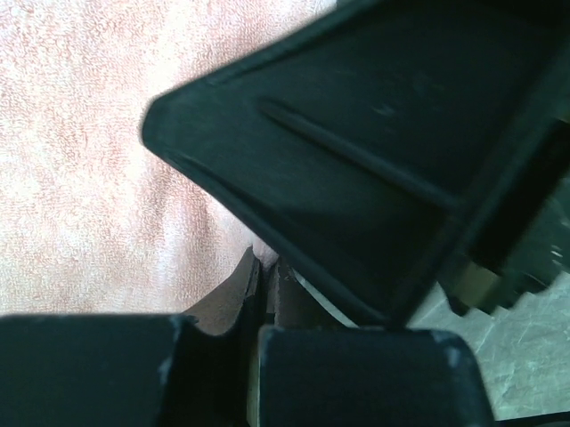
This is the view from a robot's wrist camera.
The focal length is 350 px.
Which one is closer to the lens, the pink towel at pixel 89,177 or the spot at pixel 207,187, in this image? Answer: The spot at pixel 207,187.
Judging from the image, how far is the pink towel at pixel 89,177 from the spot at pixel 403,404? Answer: 0.175 m.
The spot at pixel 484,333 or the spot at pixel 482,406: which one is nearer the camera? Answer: The spot at pixel 482,406.
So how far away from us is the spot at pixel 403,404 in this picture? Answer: 0.029 m.
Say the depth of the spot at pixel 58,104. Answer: 0.154 m.
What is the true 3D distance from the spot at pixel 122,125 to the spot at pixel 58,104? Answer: 0.028 m.
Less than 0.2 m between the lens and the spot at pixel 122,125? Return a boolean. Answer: True
